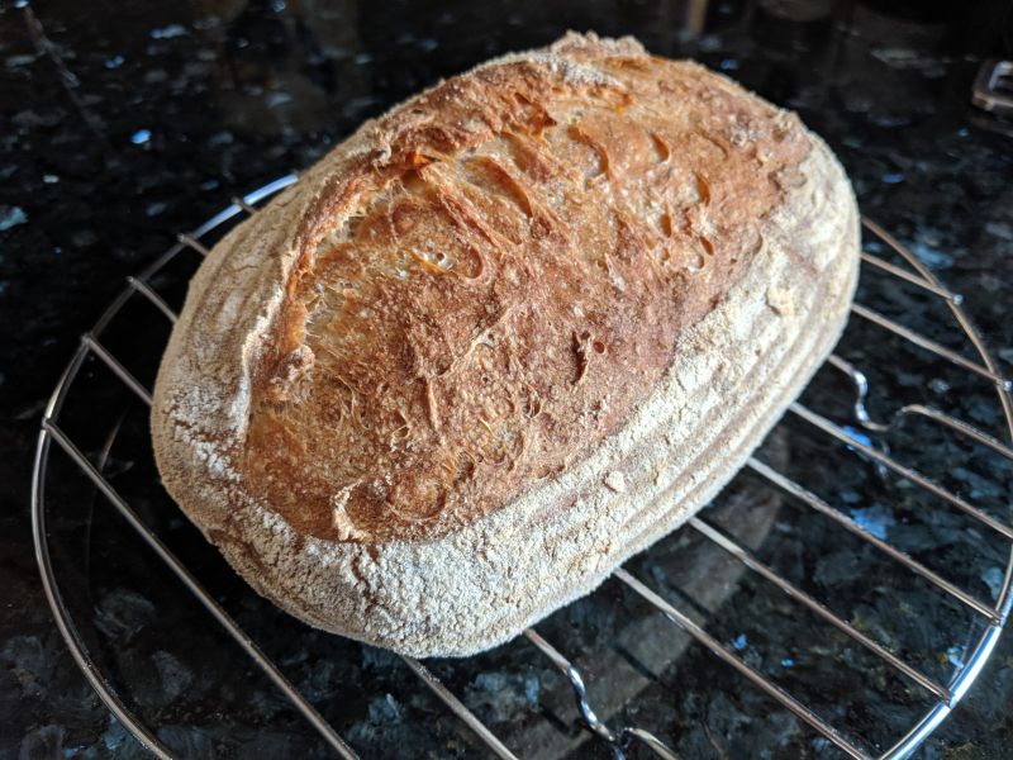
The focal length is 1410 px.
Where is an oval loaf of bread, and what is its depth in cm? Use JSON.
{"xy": [502, 343], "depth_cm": 42.3}
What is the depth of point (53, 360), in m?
0.523
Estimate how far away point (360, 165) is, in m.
0.456
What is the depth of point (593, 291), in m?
0.437
